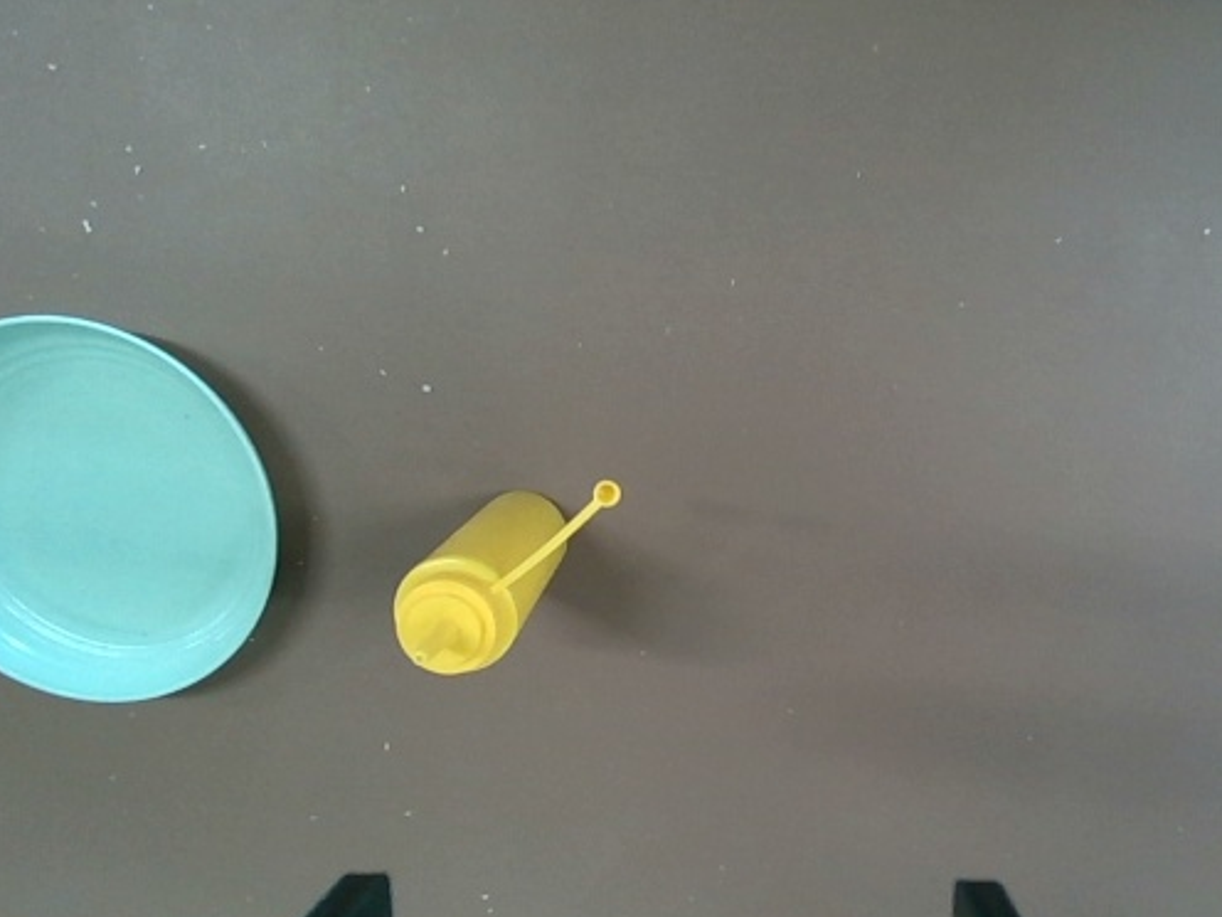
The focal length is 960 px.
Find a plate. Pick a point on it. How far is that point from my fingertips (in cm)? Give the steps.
Where the fingertips would meet: pixel (682, 901), depth ≈ 16.4 cm
Plate: pixel (112, 501), depth ≈ 49.5 cm
Ahead = object depth − fingertip depth = 49.5 − 16.4 = 33.1 cm
Right of the fingertips ≈ -32.1 cm
Down from the fingertips ≈ -8.7 cm
Distance = √(ahead² + right² + down²) = √(33.1² + (-32.1)² + (-8.7)²) = 46.9 cm
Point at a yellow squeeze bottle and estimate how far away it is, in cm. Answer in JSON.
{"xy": [461, 605], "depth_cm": 35.6}
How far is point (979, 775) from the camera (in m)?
0.535
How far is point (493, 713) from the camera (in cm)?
52.9
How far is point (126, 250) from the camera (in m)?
0.467
